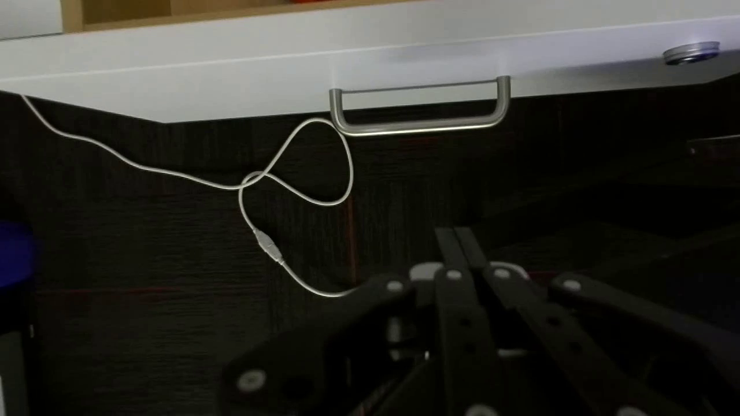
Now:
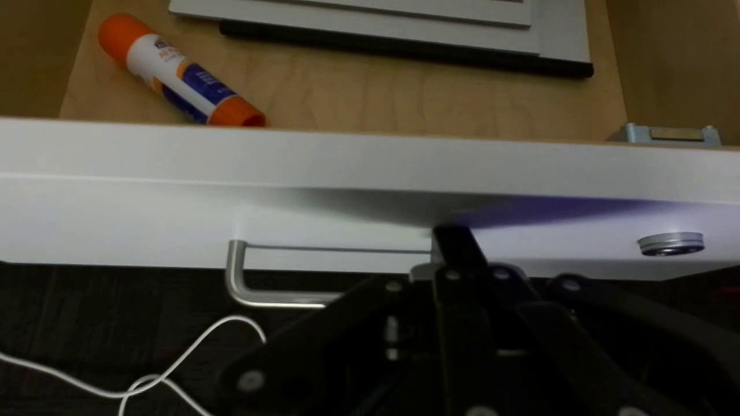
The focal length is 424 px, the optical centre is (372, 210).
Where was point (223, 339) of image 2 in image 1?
[307, 139]
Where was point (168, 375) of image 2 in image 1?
[269, 171]
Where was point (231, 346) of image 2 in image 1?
[314, 144]
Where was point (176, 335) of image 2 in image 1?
[268, 139]
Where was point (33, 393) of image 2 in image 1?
[172, 192]
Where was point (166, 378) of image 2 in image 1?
[268, 173]
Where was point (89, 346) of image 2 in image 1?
[202, 154]
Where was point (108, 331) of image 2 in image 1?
[213, 140]
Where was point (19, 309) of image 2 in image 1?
[140, 130]
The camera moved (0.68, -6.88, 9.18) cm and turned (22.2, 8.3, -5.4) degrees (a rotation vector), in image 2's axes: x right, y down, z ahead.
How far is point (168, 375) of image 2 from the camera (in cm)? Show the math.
In image 1: (269, 171)
Lens distortion: small
With the camera's turn undone = (269, 171) rotated by (-22.2, -8.3, 5.4) degrees = (192, 328)
Shift in y = 328 - 375 = -47 px
Pixels from centre = 328 - 210 = 118 px
Depth = (focal length * move down - pixels from centre * move ahead) / shift = (424 * (-6.88) - 118 * 9.18) / (-47) = (-2917.12 - 1083.24) / (-47) = -4000.36 / (-47) = 85.1 cm
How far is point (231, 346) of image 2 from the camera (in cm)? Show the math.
In image 1: (314, 144)
Lens distortion: small
With the camera's turn undone = (314, 144) rotated by (-22.2, -8.3, 5.4) degrees = (247, 303)
Shift in y = 303 - 346 = -43 px
Pixels from centre = 303 - 210 = 93 px
Depth = (focal length * move down - pixels from centre * move ahead) / shift = (424 * (-6.88) - 93 * 9.18) / (-43) = (-2917.12 - 853.74) / (-43) = -3770.86 / (-43) = 87.7 cm
